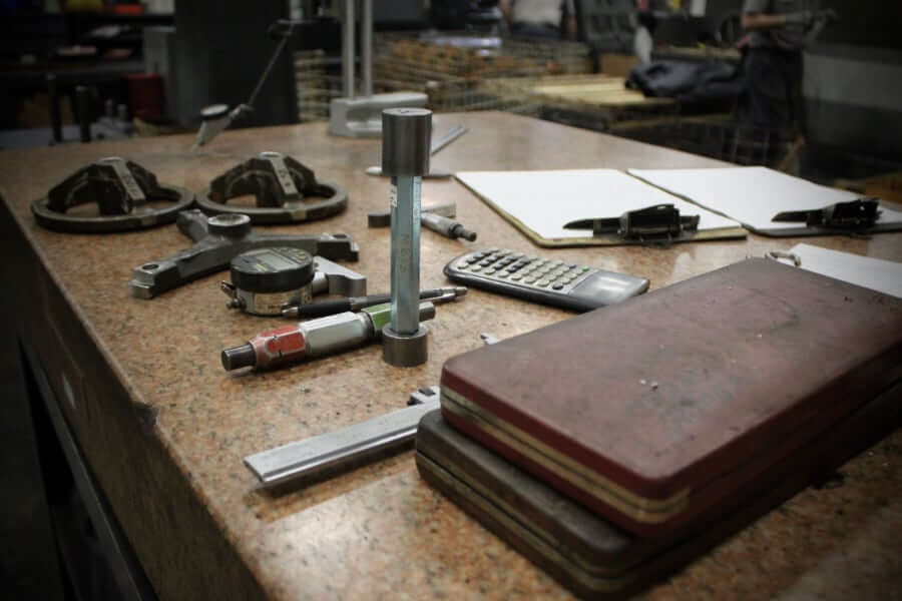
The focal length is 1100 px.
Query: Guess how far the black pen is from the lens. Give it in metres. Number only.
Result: 0.789
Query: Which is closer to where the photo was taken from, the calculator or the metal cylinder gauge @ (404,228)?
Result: metal cylinder gauge
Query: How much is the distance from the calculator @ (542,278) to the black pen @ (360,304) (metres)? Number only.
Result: 0.142
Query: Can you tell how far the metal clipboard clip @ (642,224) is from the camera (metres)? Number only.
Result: 0.958
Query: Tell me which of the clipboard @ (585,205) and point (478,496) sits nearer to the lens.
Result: point (478,496)
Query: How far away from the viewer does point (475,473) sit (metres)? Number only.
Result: 0.590
